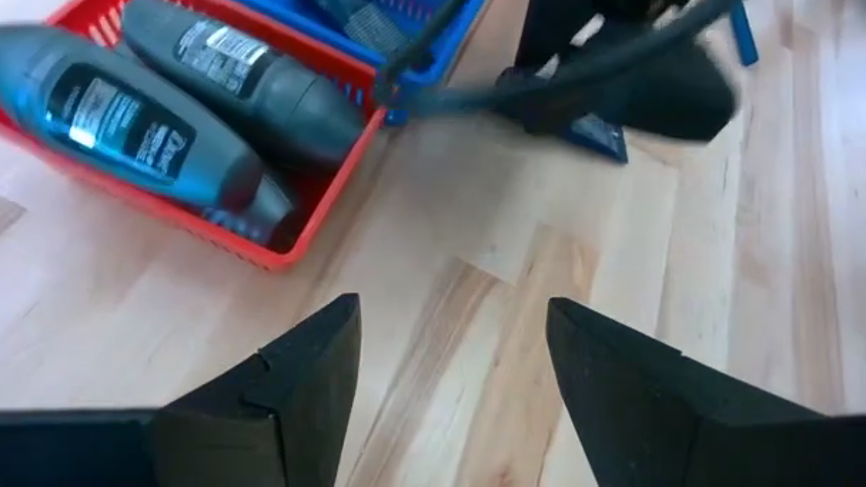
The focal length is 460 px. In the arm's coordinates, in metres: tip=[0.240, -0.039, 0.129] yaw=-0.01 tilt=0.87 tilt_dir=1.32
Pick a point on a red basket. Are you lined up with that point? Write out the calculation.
Red basket: at (90, 14)
Spot straight below the gripper: (360, 398)
Offset right in the picture ≈ -0.146 m
Offset up in the picture ≈ 0.155 m
Picture right, in the arm's axes = (cos(yaw), sin(yaw)) = (cos(-0.01), sin(-0.01)) = (1.000, -0.010)
Picture up, in the arm's axes = (-sin(yaw), cos(yaw)) = (0.010, 1.000)
Move = offset right * picture right + offset up * picture up = -0.146 * (1.000, -0.010) + 0.155 * (0.010, 1.000) = (-0.144, 0.156) m
New position = tip + move = (0.240, -0.039) + (-0.144, 0.156) = (0.096, 0.117) m
Length of the move = sqrt((-0.144)^2 + 0.156^2) = 0.212 m
Lined up (within 0.02 m)? 0.212 >= 0.02, so no
